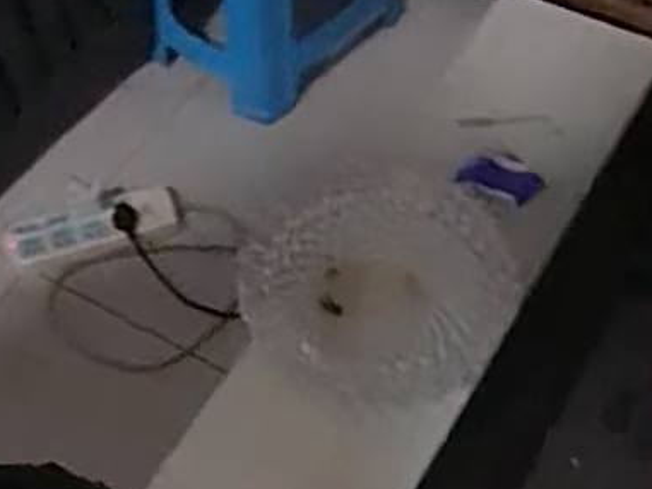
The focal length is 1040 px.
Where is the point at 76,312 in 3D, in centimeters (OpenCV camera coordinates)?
(-32.2, 8.8, 132.6)

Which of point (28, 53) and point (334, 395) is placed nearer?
point (334, 395)

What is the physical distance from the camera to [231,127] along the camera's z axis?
59.84 inches

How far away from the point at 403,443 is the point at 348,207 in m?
0.18

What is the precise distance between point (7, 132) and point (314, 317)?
2.985 ft

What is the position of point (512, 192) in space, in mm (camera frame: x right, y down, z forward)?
(137, -38, 781)

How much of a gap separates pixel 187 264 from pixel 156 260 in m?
0.04

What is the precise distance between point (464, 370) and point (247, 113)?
0.92 meters

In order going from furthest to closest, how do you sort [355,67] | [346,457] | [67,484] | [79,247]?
[355,67], [79,247], [67,484], [346,457]

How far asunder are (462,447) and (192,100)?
1007 mm

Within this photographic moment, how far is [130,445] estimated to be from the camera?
125.1cm

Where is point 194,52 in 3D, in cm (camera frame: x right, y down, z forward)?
(-19.3, -27.7, 152.9)

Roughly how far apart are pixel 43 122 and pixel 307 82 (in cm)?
38.3

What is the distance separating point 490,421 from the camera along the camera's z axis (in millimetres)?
592

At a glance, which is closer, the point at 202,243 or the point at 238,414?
the point at 238,414

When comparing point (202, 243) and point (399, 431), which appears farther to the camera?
point (202, 243)

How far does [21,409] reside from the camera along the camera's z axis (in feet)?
4.13

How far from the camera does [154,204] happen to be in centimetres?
138.3

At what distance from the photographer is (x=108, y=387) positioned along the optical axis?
1.28m

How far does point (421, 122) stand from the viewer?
1.40 m

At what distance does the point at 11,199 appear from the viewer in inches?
54.41

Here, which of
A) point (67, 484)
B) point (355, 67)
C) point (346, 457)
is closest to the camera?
point (346, 457)

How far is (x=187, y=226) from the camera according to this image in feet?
4.55
